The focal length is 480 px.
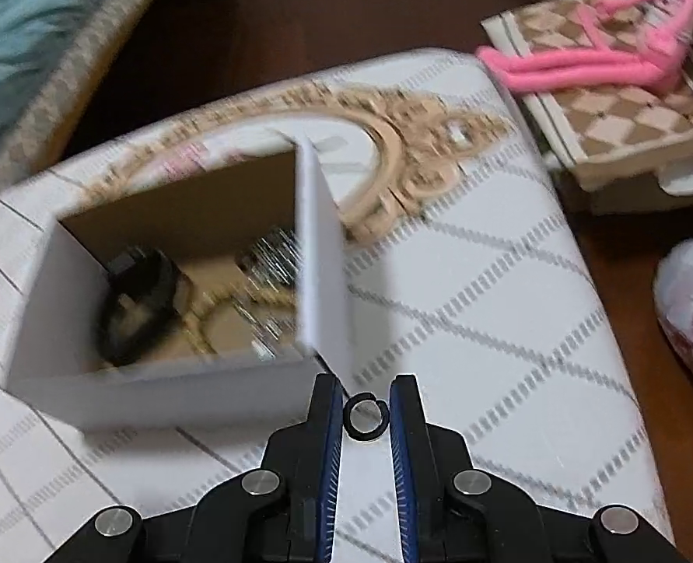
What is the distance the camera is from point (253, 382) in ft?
0.624

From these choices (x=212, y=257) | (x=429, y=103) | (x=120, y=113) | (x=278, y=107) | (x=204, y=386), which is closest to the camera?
(x=204, y=386)

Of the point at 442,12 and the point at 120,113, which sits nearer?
the point at 442,12

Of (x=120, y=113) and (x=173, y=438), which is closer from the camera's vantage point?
(x=173, y=438)

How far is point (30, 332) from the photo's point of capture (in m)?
0.228

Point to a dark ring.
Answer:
(366,416)

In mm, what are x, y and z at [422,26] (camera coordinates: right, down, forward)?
(215, -734, 1231)

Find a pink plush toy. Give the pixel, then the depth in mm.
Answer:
(601, 57), 626 mm

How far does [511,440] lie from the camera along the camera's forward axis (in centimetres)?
19.7

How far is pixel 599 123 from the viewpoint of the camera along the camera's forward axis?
0.584m

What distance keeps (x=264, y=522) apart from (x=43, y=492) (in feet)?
0.845

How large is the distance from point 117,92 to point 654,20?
5.337ft

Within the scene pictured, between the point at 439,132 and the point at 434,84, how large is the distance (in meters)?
0.060

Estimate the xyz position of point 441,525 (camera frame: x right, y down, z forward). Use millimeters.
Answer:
(15, 40, 70)

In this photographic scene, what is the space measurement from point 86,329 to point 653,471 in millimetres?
327

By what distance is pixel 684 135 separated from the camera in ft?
1.702

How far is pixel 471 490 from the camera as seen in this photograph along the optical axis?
0.242 feet

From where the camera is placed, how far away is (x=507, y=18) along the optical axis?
30.94 inches

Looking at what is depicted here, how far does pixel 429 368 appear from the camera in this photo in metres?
0.227
